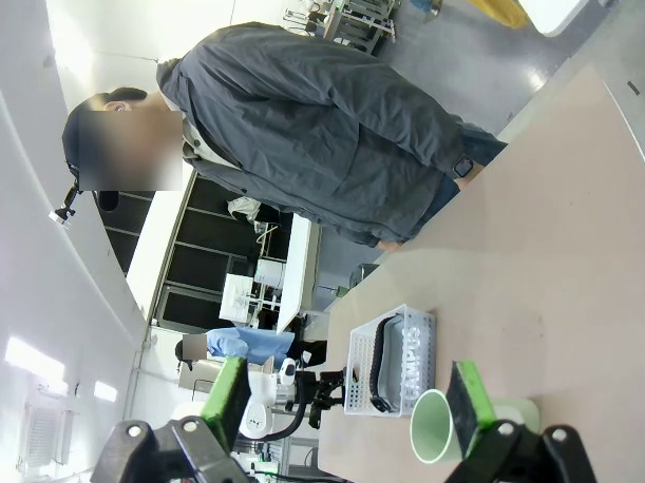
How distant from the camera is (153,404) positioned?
5009 millimetres

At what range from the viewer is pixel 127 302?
466.6 centimetres

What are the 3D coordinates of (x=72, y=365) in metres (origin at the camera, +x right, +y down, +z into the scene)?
(-2.345, 1.146, 2.911)

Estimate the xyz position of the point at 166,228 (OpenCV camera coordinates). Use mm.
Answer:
(-2471, -216, 5716)

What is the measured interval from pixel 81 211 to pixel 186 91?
8.986ft

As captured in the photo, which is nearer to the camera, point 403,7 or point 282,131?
point 282,131

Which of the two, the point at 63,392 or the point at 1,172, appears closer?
the point at 1,172

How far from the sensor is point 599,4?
1155 mm

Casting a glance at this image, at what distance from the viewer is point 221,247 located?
6103 mm

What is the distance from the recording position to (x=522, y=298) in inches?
19.60

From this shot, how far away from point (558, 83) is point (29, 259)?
3.240m

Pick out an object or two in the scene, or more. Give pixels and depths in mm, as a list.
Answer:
- cup [433,427]: 411 mm

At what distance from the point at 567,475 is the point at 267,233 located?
6.393 meters

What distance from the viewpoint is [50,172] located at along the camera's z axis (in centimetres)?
211.0

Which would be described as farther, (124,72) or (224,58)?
(124,72)

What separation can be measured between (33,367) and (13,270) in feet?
2.746

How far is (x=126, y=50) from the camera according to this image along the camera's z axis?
392.6 centimetres

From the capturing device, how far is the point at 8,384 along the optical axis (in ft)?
5.872
